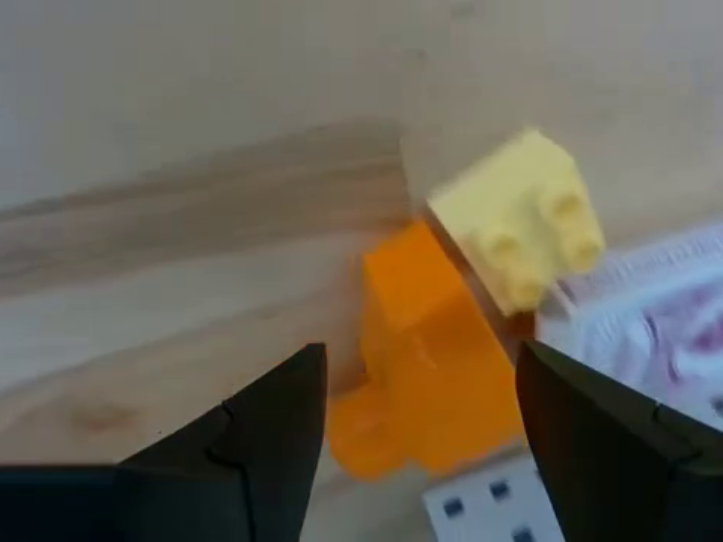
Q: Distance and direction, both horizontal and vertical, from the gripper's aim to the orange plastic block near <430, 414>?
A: right by 0.2 cm / down by 1.9 cm
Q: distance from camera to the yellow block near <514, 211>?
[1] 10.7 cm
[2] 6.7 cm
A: 1
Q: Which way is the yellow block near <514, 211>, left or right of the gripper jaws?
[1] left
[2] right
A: 2
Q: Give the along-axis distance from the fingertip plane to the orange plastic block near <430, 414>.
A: 0.6 cm
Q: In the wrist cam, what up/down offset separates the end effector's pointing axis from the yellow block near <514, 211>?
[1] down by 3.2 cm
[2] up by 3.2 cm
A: 2
